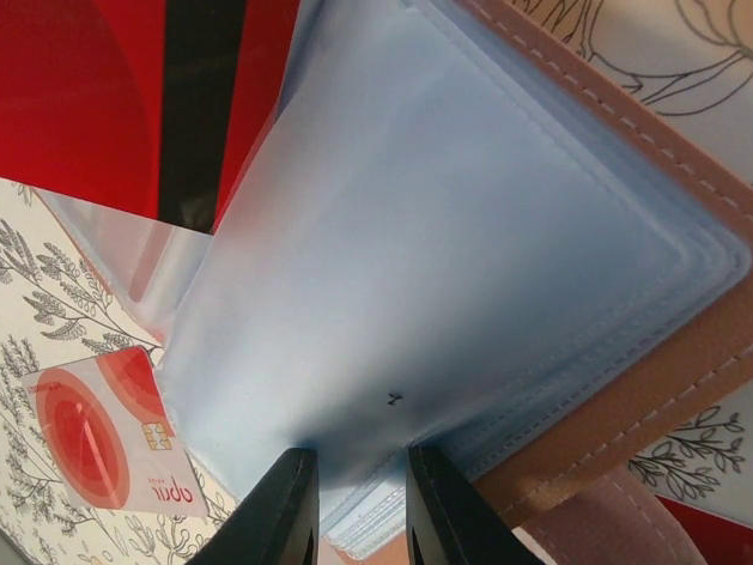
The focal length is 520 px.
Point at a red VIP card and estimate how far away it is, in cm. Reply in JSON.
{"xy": [116, 449], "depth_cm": 16.7}
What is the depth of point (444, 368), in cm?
7.7
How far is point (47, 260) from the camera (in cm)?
15.9
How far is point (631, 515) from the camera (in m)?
0.08
